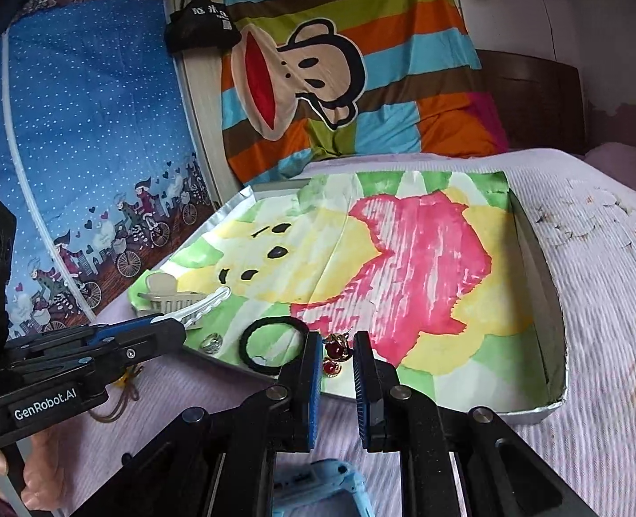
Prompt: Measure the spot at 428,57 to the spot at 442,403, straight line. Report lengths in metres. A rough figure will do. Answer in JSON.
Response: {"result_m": 1.37}

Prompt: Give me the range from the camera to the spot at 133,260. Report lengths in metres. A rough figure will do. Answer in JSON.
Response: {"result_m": 0.81}

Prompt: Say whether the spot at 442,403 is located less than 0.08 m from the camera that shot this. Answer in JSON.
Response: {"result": false}

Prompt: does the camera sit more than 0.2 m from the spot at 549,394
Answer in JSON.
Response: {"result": false}

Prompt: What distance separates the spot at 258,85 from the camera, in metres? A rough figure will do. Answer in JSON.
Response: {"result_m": 1.14}

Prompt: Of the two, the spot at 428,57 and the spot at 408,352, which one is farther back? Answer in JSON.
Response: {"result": "spot at 428,57"}

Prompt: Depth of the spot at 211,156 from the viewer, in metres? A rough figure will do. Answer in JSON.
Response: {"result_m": 1.22}

